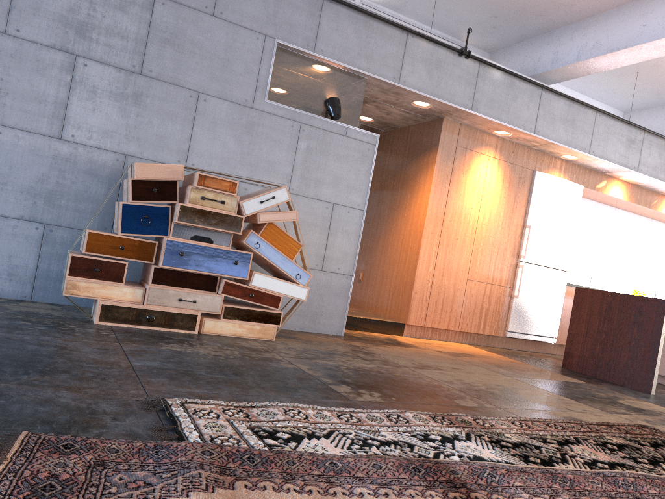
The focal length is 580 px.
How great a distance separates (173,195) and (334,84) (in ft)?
7.43

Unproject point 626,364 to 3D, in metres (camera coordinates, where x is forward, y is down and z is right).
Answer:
(6.03, 1.07, 2.83)

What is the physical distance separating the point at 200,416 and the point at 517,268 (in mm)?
6104

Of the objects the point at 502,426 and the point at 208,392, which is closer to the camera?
the point at 208,392

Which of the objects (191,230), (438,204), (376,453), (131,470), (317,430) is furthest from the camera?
(438,204)

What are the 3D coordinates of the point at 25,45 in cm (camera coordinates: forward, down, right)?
(450, -169, -260)

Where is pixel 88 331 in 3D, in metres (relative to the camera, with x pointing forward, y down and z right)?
(3.84, 0.46, -1.79)

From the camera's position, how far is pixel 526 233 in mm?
7738

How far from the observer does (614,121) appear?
7717 millimetres

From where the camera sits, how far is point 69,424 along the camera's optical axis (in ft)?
6.74

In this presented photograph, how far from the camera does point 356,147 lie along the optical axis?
19.4ft

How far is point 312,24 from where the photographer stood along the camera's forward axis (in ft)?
18.4

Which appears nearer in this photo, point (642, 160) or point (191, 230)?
point (191, 230)

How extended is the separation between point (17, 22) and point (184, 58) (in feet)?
4.16

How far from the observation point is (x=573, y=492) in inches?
87.7

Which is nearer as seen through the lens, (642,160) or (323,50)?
(323,50)

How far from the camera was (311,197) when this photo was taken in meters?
5.74

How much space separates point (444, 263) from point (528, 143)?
6.43ft

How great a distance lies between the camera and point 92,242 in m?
4.21

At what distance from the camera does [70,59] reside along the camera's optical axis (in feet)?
15.3

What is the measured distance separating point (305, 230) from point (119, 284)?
6.45 feet

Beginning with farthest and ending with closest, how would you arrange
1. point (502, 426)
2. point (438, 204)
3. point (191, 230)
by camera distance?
point (438, 204) → point (191, 230) → point (502, 426)

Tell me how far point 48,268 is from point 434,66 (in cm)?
432
